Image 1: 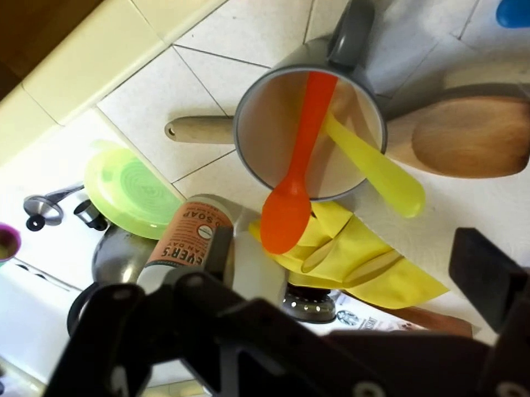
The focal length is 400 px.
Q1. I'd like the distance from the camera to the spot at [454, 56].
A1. About 30.2 cm.

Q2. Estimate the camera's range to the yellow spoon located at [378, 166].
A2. About 22.7 cm.

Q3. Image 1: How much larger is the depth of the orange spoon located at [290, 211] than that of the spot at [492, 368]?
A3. About 20.5 cm.

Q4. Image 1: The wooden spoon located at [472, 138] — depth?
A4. About 30.8 cm.

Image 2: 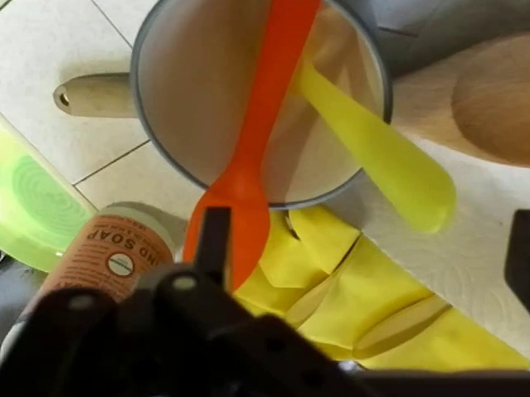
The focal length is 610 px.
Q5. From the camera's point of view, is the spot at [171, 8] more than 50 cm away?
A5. No.

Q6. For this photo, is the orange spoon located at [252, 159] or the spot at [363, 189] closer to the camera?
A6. The orange spoon located at [252, 159].

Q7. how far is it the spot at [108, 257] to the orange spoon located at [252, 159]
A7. About 15.3 cm.

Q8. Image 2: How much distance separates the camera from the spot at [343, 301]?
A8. About 34.6 cm.

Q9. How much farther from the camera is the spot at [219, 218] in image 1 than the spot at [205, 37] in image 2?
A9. 17.6 cm.

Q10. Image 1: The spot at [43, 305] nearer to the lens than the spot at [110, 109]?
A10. No.

